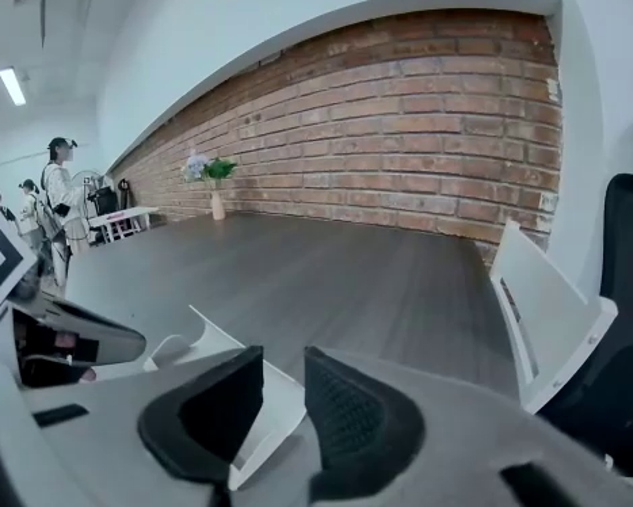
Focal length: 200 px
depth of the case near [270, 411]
15.9 cm
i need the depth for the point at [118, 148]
165.6 cm
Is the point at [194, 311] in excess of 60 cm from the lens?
no
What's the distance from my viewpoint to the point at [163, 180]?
145.7 cm
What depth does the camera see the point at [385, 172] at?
63.3 cm
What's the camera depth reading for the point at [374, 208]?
69.2 cm
